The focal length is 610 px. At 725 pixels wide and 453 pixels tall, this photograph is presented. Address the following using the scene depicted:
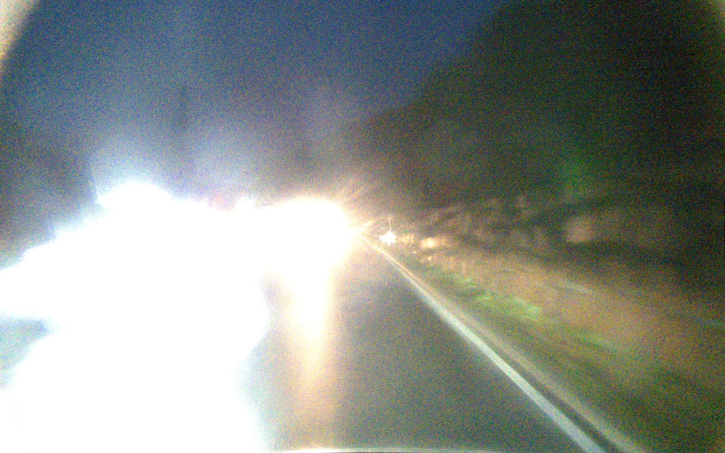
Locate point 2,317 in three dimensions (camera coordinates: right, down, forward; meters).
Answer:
(-6.10, 1.50, 10.17)

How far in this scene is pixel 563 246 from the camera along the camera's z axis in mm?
8961

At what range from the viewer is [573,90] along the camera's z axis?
22060 millimetres

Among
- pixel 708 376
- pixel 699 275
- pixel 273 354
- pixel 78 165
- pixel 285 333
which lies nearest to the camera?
pixel 708 376

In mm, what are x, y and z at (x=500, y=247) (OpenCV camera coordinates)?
(2753, 499, 12695)

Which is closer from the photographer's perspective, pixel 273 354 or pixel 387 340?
pixel 273 354

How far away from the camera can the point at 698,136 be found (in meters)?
13.2

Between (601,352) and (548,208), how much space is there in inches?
151

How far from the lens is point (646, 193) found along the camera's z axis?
666 cm

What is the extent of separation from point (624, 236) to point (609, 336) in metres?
1.13

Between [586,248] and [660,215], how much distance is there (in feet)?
6.81

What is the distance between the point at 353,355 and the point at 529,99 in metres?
21.6

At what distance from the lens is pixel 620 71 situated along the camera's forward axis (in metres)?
16.9

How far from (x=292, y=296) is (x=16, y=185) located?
5543cm

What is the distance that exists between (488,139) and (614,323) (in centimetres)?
2392

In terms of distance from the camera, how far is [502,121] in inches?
1113

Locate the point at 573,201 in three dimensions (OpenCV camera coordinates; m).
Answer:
(3.04, -0.30, 9.04)

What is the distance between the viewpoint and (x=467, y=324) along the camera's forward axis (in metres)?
9.58

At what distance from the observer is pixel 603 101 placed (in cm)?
1889

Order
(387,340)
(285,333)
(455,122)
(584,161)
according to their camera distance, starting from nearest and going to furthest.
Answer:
1. (387,340)
2. (285,333)
3. (584,161)
4. (455,122)

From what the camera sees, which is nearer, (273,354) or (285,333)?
(273,354)

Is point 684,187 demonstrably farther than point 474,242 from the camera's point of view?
No

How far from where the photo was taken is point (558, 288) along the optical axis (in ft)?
30.1
